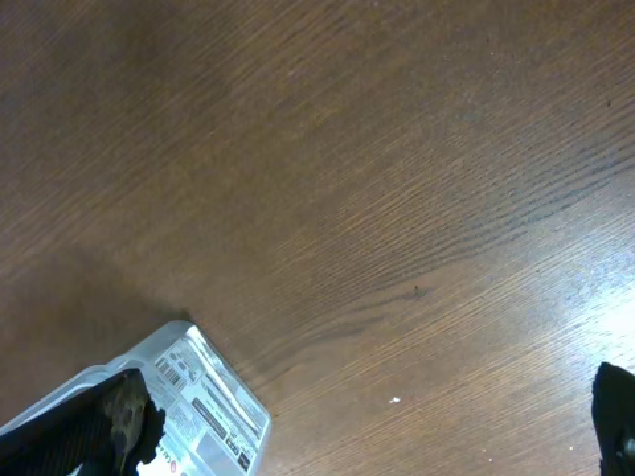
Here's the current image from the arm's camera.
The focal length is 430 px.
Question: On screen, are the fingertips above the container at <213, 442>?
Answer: Yes

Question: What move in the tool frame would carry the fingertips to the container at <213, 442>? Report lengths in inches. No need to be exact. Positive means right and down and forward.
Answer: [-3, 6, 4]

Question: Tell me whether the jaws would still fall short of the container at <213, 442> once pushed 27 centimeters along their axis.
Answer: No

